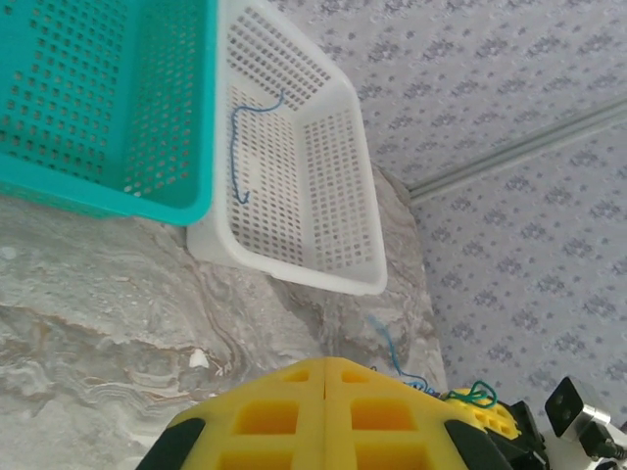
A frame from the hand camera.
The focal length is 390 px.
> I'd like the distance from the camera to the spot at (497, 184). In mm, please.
I'd say 876 mm.
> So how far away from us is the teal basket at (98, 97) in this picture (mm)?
The teal basket at (98, 97) sits about 368 mm away.
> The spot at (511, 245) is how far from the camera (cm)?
The camera is 82.6 cm from the spot at (511, 245).
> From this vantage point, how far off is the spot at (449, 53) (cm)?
About 60.5 cm from the camera.
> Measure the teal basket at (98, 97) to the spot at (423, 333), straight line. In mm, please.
About 660 mm.
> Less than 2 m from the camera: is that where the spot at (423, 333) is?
yes
